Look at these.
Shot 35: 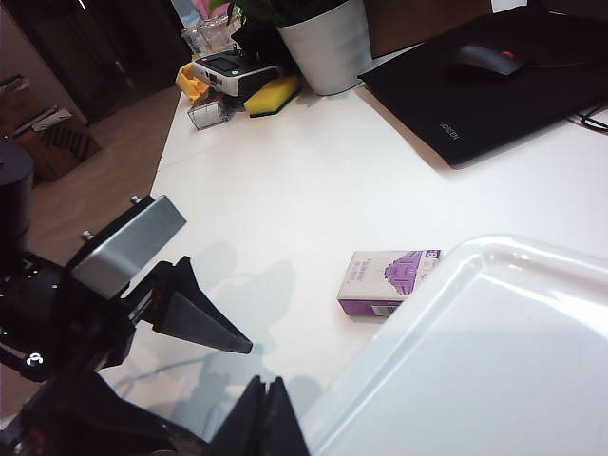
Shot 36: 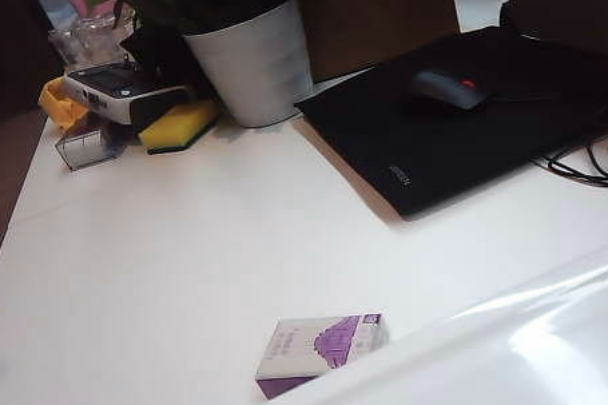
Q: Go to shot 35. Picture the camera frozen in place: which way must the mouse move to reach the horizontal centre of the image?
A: left
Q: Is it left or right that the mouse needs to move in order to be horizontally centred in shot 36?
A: left
